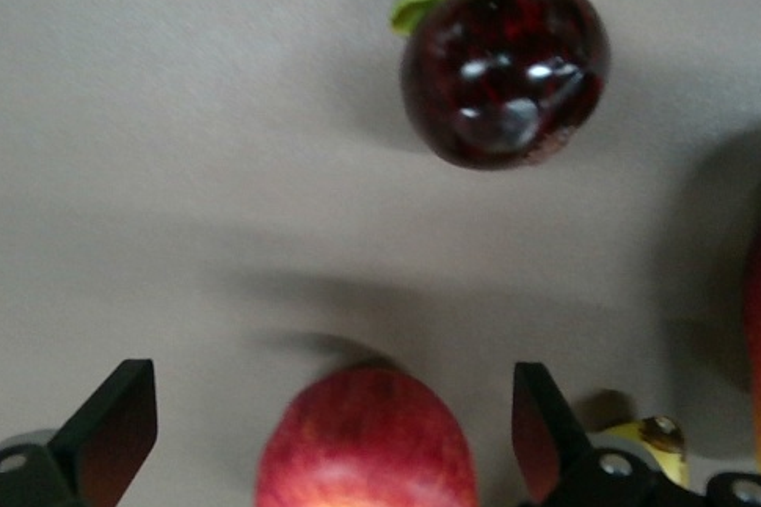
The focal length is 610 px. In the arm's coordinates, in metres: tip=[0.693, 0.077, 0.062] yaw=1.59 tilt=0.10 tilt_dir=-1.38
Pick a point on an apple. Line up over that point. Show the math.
Apple: at (363, 463)
Where the gripper would land: (361, 311)
Offset right in the image ≈ 0.006 m
Offset up in the image ≈ -0.025 m
Image right, in the arm's axes = (cos(yaw), sin(yaw)) = (cos(1.59), sin(1.59)) = (-0.019, 1.000)
Image up, in the arm's axes = (-sin(yaw), cos(yaw)) = (-1.000, -0.019)
Move = offset right × image right + offset up × image up = 0.006 × (-0.019, 1.000) + (-0.025) × (-1.000, -0.019) = (0.025, 0.006) m
New position = tip + move = (0.693, 0.077) + (0.025, 0.006) = (0.718, 0.083) m
Length of the move = √(0.025² + 0.006²) = 0.026 m
Lined up to begin with (within 0.02 m)? 0.026 ≥ 0.02, so no
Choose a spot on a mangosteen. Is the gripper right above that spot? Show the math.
Mangosteen: at (499, 71)
Where the gripper would land: (361, 311)
Offset right in the image ≈ 0.046 m
Offset up in the image ≈ 0.086 m
Image right, in the arm's axes = (cos(yaw), sin(yaw)) = (cos(1.59), sin(1.59)) = (-0.019, 1.000)
Image up, in the arm's axes = (-sin(yaw), cos(yaw)) = (-1.000, -0.019)
Move = offset right × image right + offset up × image up = 0.046 × (-0.019, 1.000) + 0.086 × (-1.000, -0.019) = (-0.087, 0.044) m
New position = tip + move = (0.693, 0.077) + (-0.087, 0.044) = (0.606, 0.121) m
Length of the move = √((-0.087)² + 0.044²) = 0.097 m
Lined up (within 0.02 m)? 0.097 ≥ 0.02, so no
